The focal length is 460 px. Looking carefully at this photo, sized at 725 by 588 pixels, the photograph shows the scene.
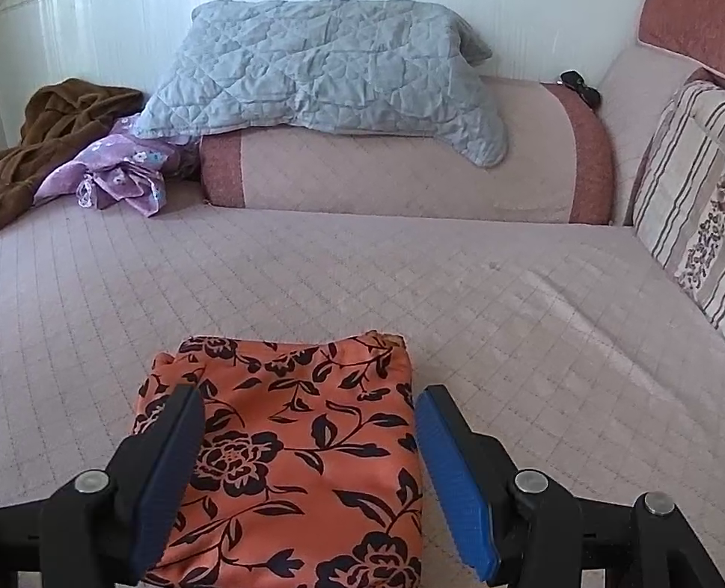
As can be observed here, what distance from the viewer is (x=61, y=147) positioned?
0.778 m

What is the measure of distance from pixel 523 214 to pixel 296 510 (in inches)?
27.80

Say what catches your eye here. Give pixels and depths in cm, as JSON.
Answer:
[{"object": "pink quilted sofa seat", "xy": [147, 296], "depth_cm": 56.6}]

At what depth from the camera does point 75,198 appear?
77.5 centimetres

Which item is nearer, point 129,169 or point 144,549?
point 144,549

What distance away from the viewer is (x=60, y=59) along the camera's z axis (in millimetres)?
944

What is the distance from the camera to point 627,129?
0.815 metres

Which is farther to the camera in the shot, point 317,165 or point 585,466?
point 317,165

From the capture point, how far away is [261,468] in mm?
326

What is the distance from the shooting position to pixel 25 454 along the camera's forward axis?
0.336 metres

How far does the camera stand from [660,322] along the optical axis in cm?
57.2

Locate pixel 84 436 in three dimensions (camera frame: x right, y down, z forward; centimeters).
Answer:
(-26.4, 14.4, 37.1)

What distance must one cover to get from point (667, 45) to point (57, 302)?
1.258m

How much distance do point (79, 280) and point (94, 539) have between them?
63.6cm

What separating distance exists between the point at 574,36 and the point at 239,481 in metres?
1.138

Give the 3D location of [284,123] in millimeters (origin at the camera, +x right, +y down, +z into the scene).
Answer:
(-131, -296, 750)

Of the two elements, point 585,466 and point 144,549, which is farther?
point 585,466

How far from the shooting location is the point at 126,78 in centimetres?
98.8
